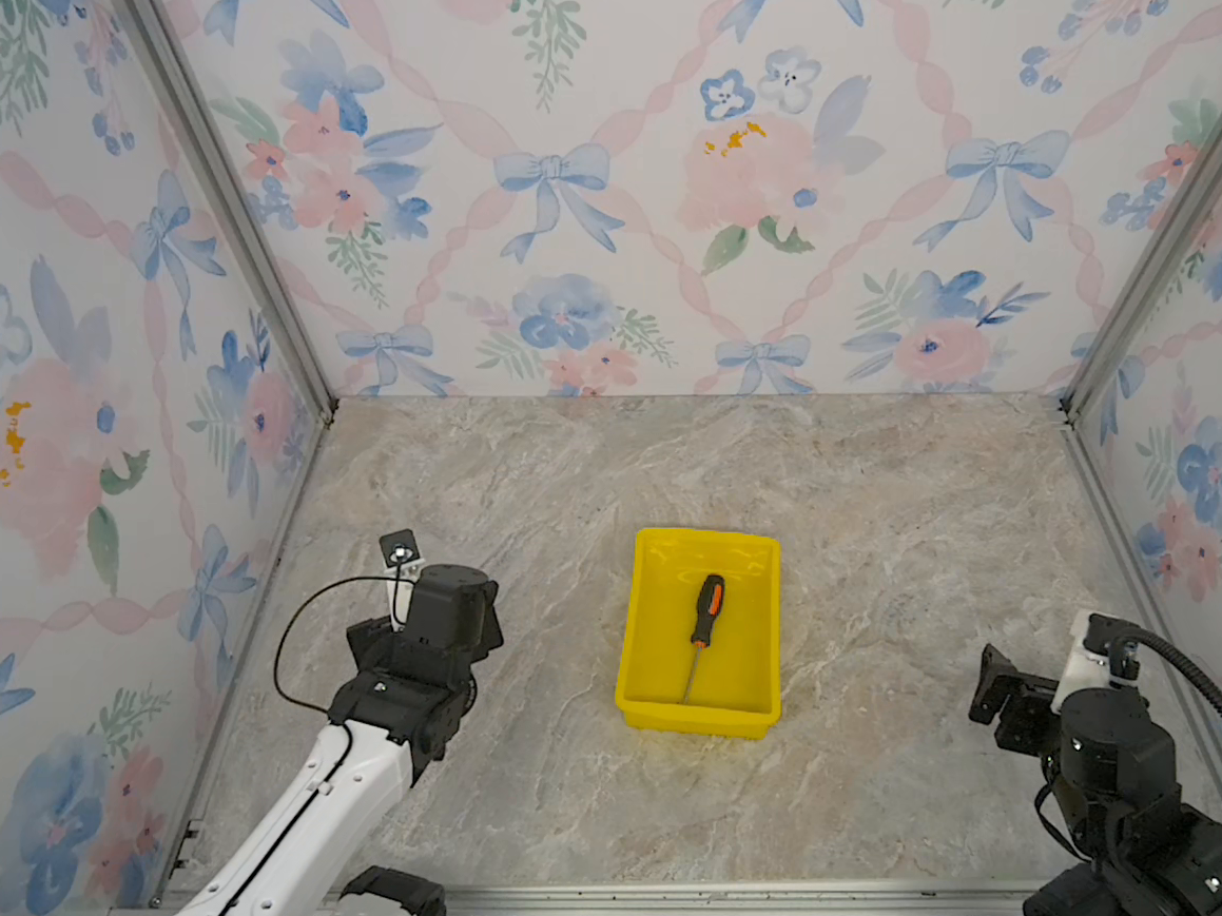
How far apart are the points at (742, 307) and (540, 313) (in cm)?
29.2
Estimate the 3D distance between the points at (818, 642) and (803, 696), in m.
0.08
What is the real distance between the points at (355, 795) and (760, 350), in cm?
86.9
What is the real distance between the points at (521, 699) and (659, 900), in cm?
26.5
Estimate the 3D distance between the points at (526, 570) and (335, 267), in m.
0.49
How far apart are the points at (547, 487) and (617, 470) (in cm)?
10.4
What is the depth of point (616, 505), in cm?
110.3
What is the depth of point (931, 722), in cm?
91.0
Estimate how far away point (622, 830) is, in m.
0.83
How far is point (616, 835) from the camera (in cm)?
83.3
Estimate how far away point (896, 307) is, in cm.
113.1
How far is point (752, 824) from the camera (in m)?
0.84
